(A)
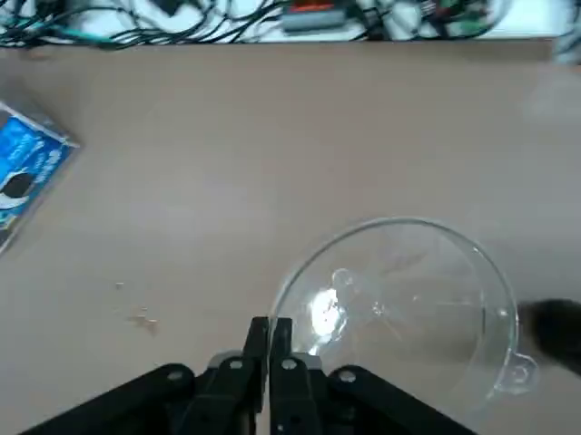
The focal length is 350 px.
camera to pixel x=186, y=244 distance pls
0.545m
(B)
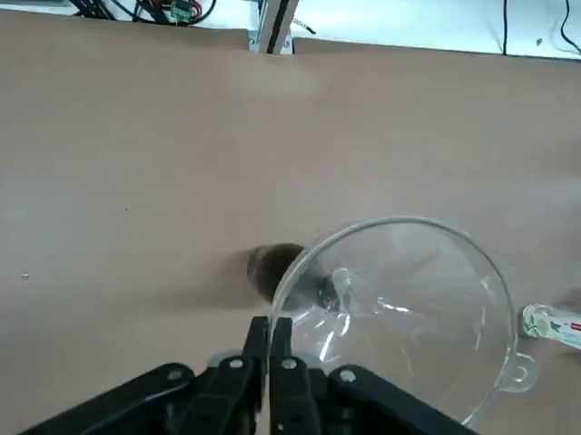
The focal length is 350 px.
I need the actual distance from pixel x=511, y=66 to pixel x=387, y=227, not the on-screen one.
0.733m
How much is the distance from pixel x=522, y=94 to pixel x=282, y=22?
0.512m
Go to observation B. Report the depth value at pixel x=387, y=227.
0.178m
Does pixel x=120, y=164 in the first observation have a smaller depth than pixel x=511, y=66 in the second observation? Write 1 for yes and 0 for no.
1
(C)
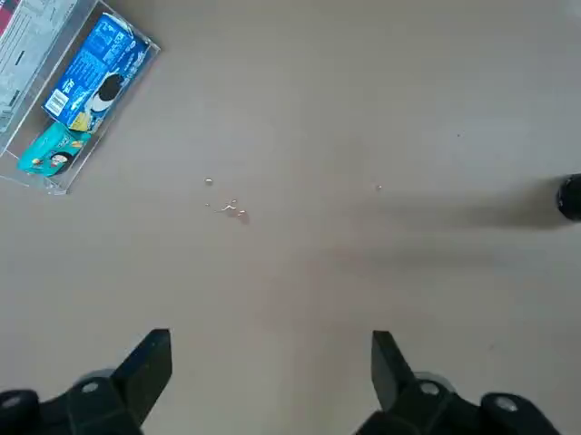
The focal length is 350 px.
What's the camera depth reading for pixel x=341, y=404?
0.681m
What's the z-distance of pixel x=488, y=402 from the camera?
0.091m
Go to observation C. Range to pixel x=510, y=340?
0.655m
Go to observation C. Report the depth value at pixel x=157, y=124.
0.609m
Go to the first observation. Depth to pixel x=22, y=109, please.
0.535m
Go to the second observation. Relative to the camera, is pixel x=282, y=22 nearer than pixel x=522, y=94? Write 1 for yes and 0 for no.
1
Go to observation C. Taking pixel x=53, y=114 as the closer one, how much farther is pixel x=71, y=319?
0.125m
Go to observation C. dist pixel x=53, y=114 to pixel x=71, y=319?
0.378m
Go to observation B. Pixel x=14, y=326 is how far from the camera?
0.491m
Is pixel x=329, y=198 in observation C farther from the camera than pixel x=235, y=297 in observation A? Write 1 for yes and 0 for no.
1
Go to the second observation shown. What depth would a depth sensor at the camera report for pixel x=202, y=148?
0.564m
